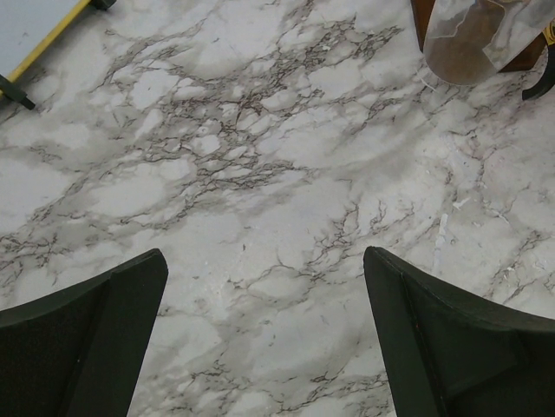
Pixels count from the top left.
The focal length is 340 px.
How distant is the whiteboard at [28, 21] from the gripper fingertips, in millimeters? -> 404 millimeters.
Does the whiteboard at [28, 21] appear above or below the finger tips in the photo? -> Above.
